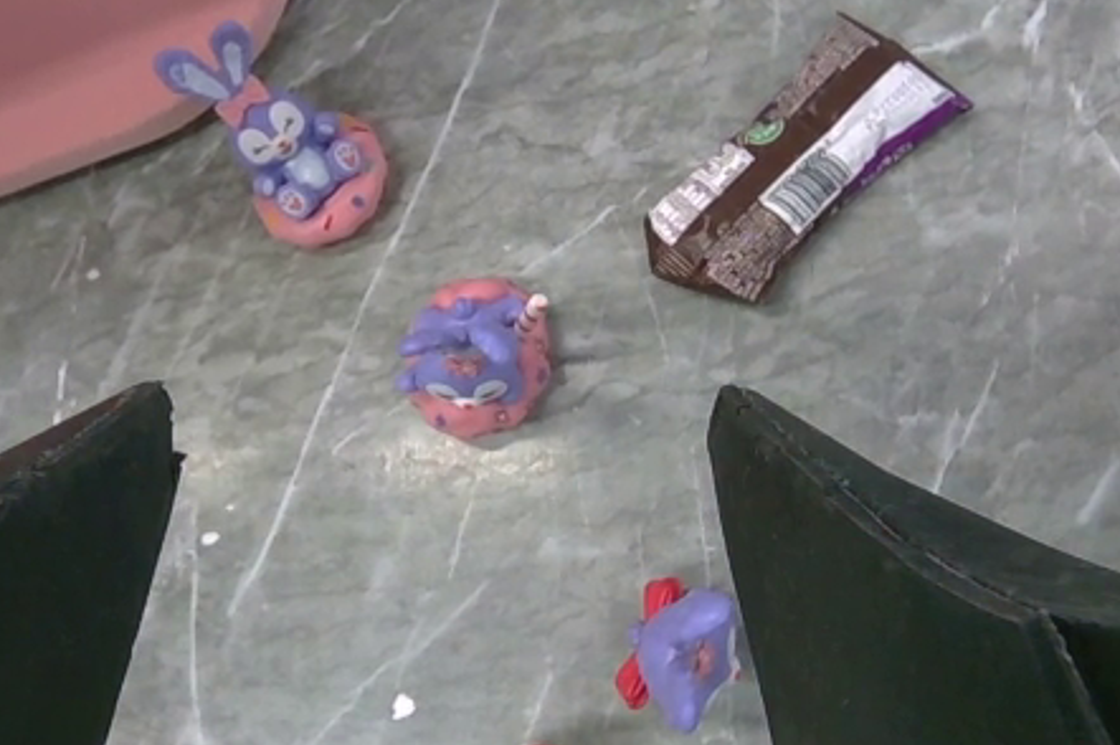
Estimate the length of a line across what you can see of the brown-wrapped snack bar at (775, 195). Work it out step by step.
Real size ~ 12.1 cm
Edges: (686, 288), (913, 55)
Size in the image = sqrt((913 - 686)**2 + (288 - 55)**2) = 325 px
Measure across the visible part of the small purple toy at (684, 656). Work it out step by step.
Real size ~ 3.5 cm
Edges: (631, 639), (739, 674)
Size in the image = sqrt((739 - 631)**2 + (674 - 639)**2) = 114 px
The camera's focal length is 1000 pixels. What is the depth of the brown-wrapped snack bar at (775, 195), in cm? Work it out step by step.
Distance = focal length * real size / size in the image = 1000 * 12.1 / 325 = 37.2 cm
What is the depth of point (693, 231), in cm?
37.1
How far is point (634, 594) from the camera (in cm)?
36.0
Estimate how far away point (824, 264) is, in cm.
37.4
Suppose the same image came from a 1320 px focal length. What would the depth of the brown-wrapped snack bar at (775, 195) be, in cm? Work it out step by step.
Distance = focal length * real size / size in the image = 1320 * 12.1 / 325 = 49.1 cm
